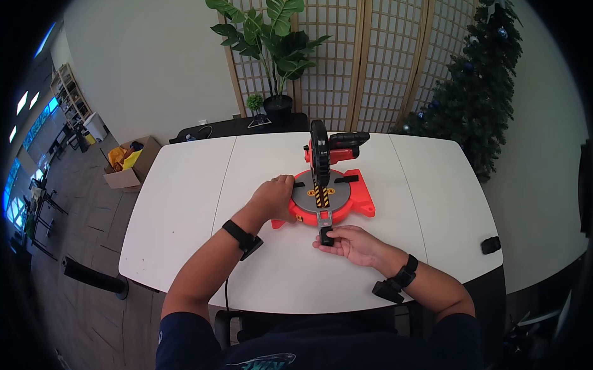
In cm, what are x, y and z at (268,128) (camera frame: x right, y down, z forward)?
(-17.1, -34.7, 114.2)

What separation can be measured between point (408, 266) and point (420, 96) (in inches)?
52.37

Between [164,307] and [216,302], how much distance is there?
18.1 cm

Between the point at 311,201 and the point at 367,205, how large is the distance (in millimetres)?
141

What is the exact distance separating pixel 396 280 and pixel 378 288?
4.0 cm

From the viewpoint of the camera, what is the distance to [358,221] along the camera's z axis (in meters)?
0.489

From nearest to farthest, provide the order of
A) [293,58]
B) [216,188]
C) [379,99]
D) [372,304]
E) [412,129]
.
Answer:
[372,304], [216,188], [293,58], [412,129], [379,99]

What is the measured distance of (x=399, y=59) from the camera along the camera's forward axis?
2.985 feet

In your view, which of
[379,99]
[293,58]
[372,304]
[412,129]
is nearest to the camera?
[372,304]

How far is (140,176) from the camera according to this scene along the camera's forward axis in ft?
4.210

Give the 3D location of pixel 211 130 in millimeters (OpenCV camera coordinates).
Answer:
(-600, -383, 1226)

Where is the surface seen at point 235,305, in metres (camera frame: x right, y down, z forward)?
(-0.146, 0.287, 0.379)

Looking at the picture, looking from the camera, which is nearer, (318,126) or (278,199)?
(318,126)

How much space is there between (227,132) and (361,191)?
0.984 meters

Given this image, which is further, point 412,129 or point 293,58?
point 412,129

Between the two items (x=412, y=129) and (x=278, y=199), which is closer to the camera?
(x=278, y=199)

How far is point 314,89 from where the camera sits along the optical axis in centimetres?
116.1

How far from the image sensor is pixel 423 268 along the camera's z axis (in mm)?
294

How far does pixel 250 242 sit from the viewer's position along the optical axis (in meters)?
0.367

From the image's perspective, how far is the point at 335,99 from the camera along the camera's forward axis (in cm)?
119.8

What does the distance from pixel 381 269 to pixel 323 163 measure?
0.242 metres

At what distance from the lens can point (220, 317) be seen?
40.7 centimetres

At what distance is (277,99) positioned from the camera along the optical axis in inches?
43.01
